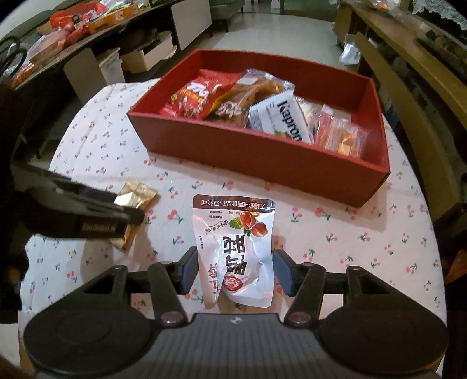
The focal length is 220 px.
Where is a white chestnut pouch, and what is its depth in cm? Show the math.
Pixel: (236, 251)
Endpoints: (232, 300), (233, 196)
Apparent span = sqrt((233 - 232)**2 + (300 - 196)**2) = 104 px
True span ~ 7.6 cm
Depth = focal length * true span / apparent span = 220 * 7.6 / 104 = 16.1 cm
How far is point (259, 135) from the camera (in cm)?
18.4
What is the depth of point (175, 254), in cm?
20.7
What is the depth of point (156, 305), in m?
0.061
